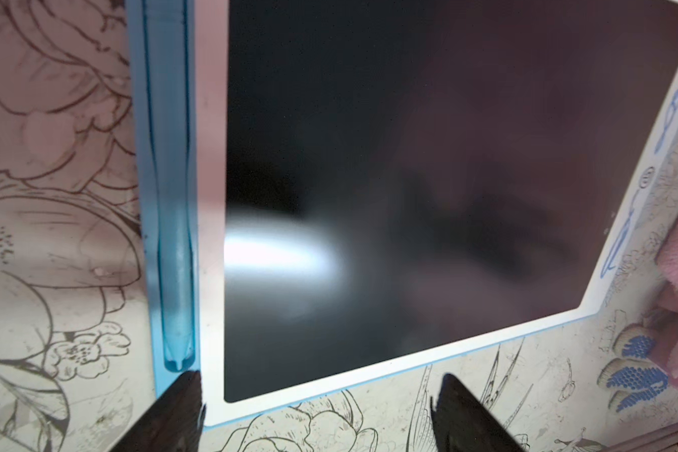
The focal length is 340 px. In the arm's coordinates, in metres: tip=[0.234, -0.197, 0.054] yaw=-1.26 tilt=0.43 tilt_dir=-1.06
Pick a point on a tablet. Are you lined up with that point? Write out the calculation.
Tablet: at (415, 81)
Going straight down, the gripper lands at: (275, 297)
Offset right in the picture ≈ 0.055 m
Offset up in the picture ≈ 0.074 m
Picture right, in the arm's axes = (cos(yaw), sin(yaw)) = (cos(-1.26), sin(-1.26)) = (0.306, -0.952)
Picture up, in the arm's axes = (-sin(yaw), cos(yaw)) = (0.952, 0.306)
Move = offset right * picture right + offset up * picture up = 0.055 * (0.306, -0.952) + 0.074 * (0.952, 0.306) = (0.087, -0.030) m
Target = tip + move = (0.234, -0.197) + (0.087, -0.030) = (0.321, -0.227) m
Distance to move = sqrt(0.087^2 + (-0.030)^2) = 0.092 m
Lined up (within 0.02 m)? 0.092 >= 0.02, so no
